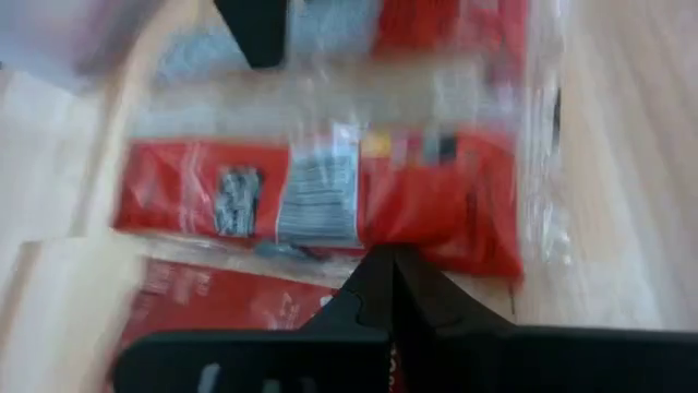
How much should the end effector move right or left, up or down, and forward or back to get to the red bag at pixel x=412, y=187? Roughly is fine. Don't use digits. right one centimetre, up two centimetres, forward zero centimetres
